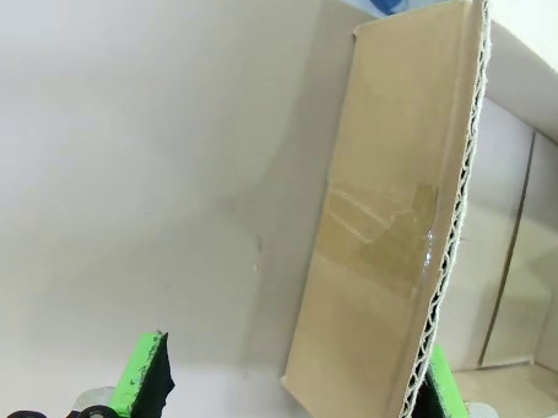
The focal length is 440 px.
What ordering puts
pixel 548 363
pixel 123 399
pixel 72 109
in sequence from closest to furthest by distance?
1. pixel 123 399
2. pixel 72 109
3. pixel 548 363

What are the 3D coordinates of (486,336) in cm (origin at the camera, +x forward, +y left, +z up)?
(39.1, -20.6, -12.1)

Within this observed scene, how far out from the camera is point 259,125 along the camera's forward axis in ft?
0.893

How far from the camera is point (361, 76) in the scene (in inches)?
11.10

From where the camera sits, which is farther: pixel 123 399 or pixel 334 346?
pixel 334 346

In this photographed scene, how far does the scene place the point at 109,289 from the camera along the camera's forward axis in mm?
234

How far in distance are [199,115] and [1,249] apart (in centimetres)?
13.6

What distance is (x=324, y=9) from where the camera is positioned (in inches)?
11.44

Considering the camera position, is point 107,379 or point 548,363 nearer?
point 107,379

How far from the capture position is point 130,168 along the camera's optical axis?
9.36 inches

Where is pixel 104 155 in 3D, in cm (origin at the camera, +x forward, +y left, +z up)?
(23.1, 9.6, 3.1)

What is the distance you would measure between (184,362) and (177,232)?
3.18 inches

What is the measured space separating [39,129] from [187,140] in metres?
0.085

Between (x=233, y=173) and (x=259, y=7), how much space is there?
111 millimetres

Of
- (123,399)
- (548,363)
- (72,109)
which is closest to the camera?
(123,399)

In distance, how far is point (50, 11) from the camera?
212mm

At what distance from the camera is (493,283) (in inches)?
15.44

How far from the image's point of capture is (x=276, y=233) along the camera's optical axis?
0.920 feet

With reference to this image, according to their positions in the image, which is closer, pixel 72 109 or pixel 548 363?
pixel 72 109

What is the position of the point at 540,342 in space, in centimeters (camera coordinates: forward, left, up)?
(44.2, -30.9, -14.9)

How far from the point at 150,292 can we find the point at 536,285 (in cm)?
40.3

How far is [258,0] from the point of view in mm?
269

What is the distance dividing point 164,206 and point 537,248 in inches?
15.19
